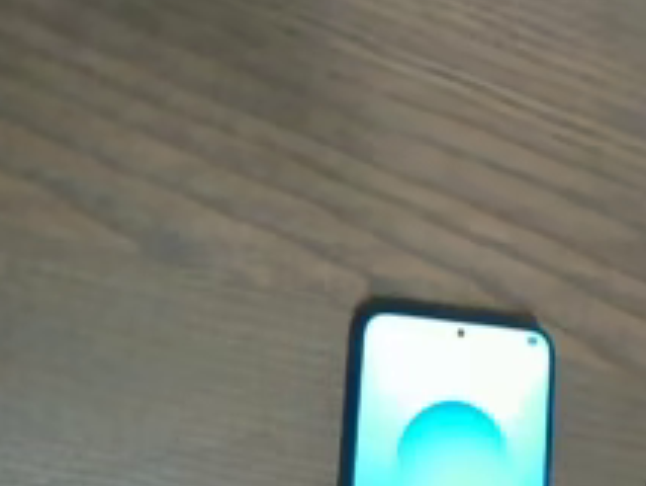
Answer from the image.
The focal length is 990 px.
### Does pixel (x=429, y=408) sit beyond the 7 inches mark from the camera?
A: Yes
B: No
A

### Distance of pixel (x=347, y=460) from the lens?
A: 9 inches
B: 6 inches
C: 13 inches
C

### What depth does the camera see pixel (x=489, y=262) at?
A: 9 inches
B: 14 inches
B

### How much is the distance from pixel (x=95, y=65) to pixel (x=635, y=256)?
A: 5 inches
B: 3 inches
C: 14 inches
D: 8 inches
D

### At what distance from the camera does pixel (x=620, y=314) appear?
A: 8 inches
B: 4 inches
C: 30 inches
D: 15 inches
D

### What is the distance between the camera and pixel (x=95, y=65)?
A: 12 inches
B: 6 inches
A

